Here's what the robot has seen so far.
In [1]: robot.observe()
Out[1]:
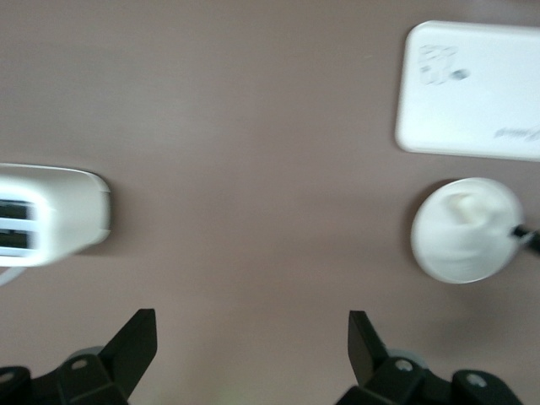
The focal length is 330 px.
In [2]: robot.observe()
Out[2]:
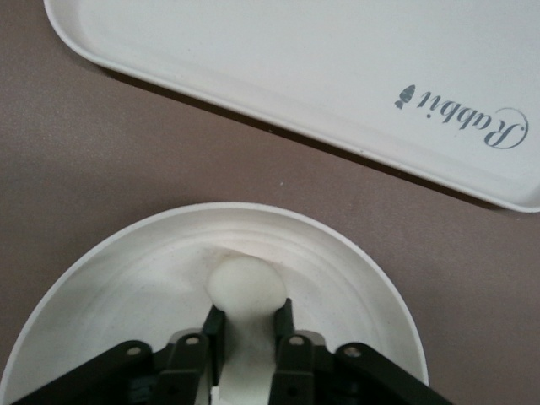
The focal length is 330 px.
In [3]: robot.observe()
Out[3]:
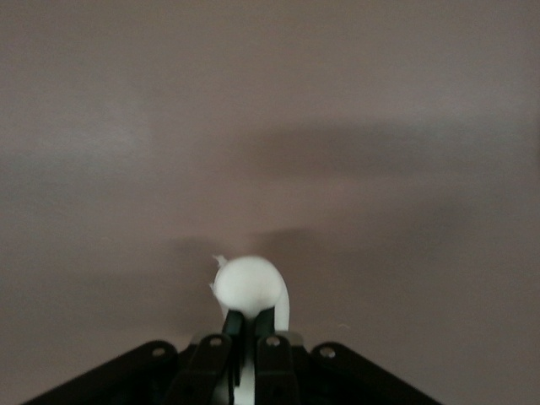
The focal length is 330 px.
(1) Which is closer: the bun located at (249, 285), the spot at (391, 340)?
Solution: bun located at (249, 285)
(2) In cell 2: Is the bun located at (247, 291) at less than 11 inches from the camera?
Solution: Yes
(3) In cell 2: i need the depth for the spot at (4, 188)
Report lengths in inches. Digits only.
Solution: 6.2
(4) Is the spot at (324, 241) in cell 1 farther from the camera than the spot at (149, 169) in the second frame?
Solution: Yes
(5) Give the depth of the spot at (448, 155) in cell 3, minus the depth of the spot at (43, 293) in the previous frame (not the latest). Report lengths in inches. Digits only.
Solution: 1.7
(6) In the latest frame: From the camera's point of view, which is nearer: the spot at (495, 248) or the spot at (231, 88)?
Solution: spot at (231, 88)
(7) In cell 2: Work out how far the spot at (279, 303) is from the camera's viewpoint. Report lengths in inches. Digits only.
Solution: 5.8
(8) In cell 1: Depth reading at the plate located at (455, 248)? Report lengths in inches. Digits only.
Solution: 24.4
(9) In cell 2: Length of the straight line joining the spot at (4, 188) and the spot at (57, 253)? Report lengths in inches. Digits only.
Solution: 1.6
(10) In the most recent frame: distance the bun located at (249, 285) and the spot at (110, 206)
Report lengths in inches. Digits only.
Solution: 4.0
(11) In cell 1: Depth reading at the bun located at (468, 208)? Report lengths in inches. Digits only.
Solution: 24.0
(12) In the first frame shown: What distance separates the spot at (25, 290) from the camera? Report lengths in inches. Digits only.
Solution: 24.3
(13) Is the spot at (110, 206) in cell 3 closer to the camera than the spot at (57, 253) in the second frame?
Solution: No
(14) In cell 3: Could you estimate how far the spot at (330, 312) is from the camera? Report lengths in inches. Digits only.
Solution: 8.5
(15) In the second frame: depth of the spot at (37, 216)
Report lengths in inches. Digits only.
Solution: 6.3
